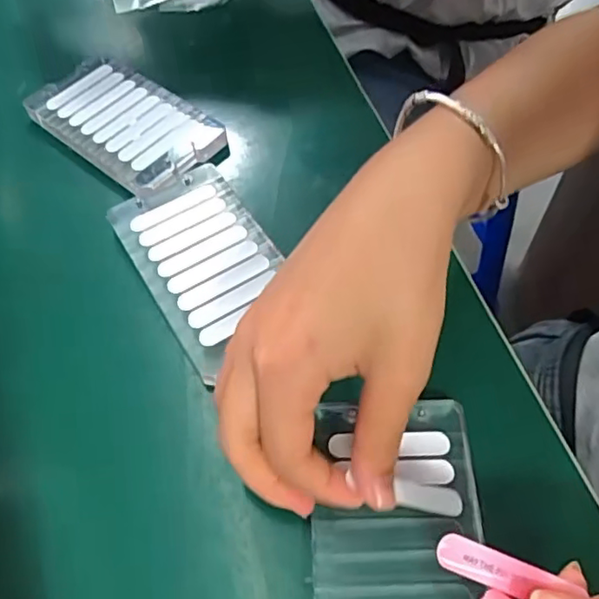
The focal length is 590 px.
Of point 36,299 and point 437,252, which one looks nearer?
point 437,252

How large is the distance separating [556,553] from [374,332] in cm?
12.9

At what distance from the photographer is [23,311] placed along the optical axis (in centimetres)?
31.8

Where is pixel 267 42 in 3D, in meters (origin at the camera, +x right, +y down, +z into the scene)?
(-0.023, -0.184, 0.423)

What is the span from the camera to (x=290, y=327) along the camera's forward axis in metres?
0.197

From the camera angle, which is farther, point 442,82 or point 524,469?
point 442,82

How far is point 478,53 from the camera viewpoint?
641mm

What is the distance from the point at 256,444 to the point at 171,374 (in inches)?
3.29

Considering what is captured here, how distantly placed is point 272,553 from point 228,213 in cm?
17.7

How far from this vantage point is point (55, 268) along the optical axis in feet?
1.075

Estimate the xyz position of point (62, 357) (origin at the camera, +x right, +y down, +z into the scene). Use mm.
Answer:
(-121, 30, 304)

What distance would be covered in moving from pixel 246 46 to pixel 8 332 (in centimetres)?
25.3

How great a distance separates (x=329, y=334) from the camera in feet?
0.645

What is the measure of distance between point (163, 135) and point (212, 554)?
0.241 meters

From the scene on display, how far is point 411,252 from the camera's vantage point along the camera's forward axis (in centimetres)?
20.5

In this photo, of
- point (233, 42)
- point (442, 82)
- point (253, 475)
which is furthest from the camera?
point (442, 82)

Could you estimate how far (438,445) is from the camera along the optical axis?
10.07 inches

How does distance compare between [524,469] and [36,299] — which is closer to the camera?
[524,469]

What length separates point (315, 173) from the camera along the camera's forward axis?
358mm

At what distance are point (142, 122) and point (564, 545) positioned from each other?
1.049 feet

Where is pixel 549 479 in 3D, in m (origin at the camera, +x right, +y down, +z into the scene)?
(0.109, 0.078, 0.257)

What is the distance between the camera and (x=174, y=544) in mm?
253

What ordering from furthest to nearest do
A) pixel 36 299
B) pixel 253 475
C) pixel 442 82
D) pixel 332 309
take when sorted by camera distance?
pixel 442 82
pixel 36 299
pixel 253 475
pixel 332 309
